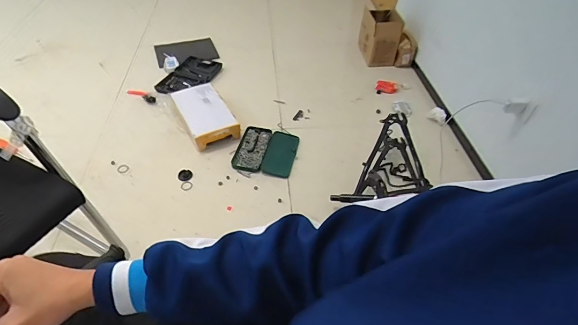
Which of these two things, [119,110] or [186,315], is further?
[119,110]

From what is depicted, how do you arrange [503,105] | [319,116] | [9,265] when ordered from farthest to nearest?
[319,116] > [503,105] > [9,265]

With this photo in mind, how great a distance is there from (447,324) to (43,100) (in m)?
1.87

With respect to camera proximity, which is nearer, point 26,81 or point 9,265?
point 9,265

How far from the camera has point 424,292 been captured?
0.24 m

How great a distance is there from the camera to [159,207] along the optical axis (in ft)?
4.15

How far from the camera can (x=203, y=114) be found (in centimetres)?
154.7

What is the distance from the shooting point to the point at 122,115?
5.256ft

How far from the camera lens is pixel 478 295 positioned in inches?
8.98

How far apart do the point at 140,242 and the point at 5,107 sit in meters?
0.61

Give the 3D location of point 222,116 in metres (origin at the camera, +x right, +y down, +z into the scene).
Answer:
(-0.306, -0.210, 1.588)

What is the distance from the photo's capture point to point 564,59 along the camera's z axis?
40.12 inches

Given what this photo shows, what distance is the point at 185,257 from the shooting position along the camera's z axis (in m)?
0.39

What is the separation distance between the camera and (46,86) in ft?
5.31

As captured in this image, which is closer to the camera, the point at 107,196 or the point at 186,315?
the point at 186,315

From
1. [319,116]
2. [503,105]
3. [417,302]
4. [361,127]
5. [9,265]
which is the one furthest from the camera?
[319,116]

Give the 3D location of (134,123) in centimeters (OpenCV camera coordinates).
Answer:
(-70.4, -18.0, 158.1)

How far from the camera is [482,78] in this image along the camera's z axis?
3.613 feet

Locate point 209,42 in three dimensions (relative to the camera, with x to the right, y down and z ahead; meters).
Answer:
(-0.471, -0.712, 2.049)

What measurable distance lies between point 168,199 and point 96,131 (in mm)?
582

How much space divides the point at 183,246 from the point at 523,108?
48.69 inches

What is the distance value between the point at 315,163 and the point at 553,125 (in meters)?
0.86

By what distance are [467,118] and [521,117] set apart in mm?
169
